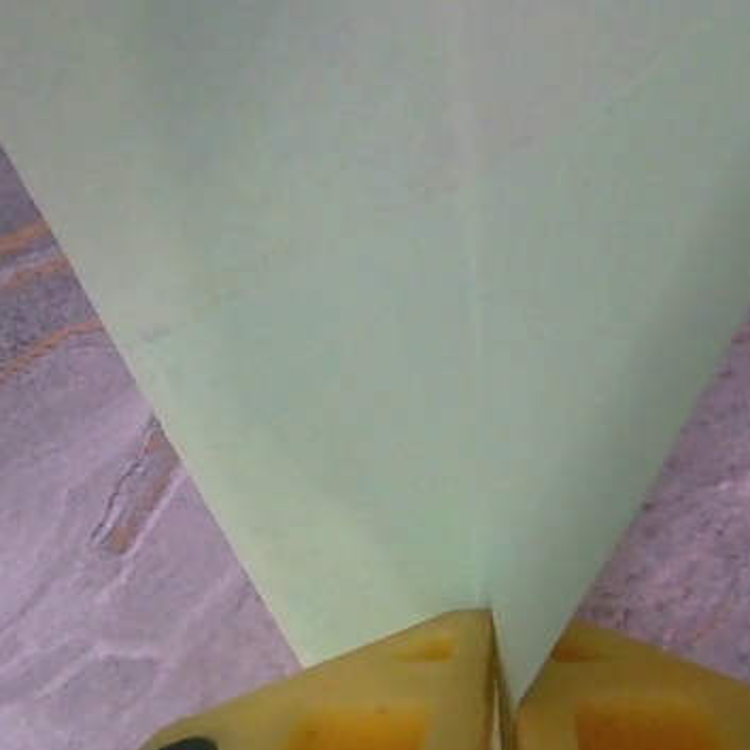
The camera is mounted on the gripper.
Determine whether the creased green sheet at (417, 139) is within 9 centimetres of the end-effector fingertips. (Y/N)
Y.
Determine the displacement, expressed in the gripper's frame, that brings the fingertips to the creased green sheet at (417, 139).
0.9 centimetres to the left / 5.3 centimetres up / 2.0 centimetres forward.
